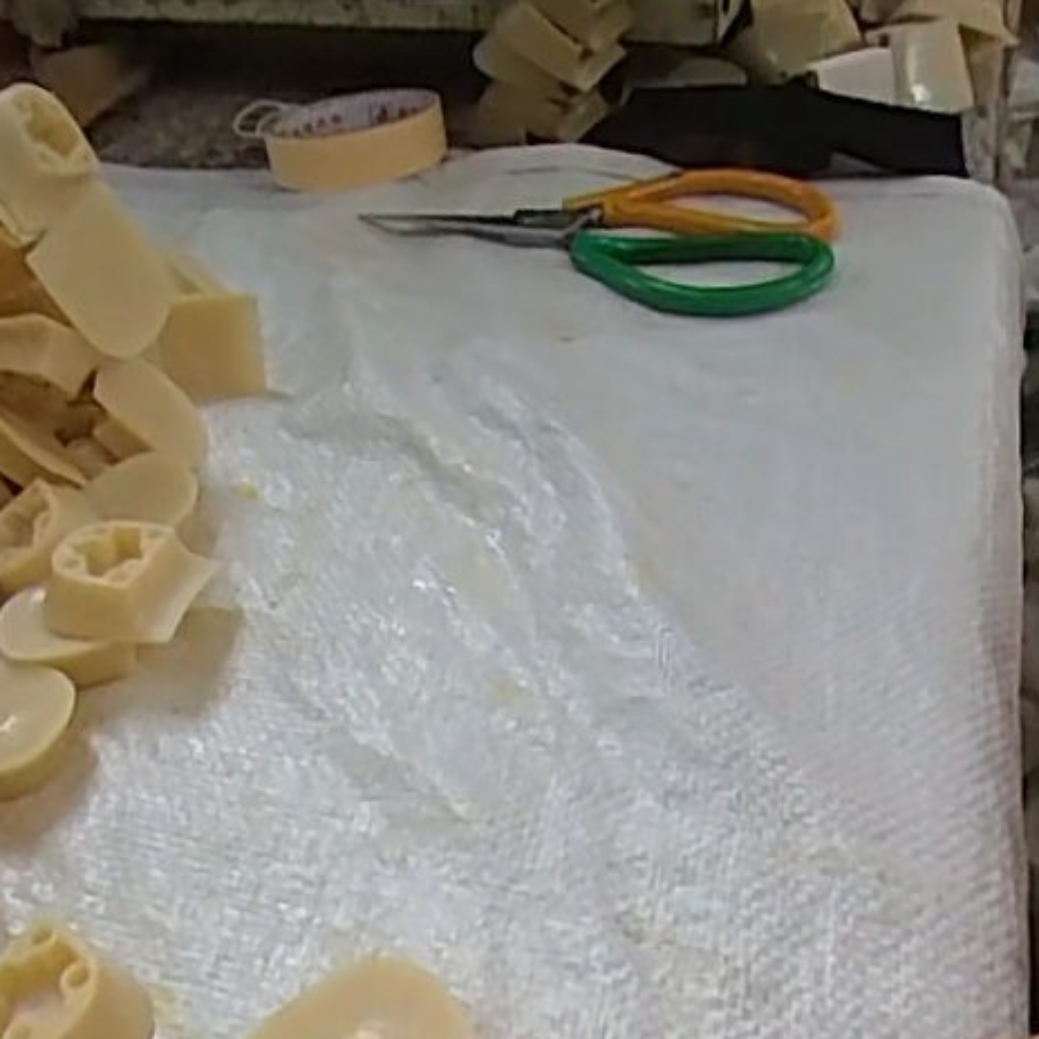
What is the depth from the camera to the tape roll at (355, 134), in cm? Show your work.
Edge pixels: (266, 153), (445, 126)
Actual size parallel to the image plane ≈ 8.8 cm
Size in the image = √((445 - 266)² + (153 - 126)²) = 181 px
Focal length ≈ 1250 px
Depth = focal length × actual size / size in the image = 1250 × 8.8 / 181 = 60.8 cm
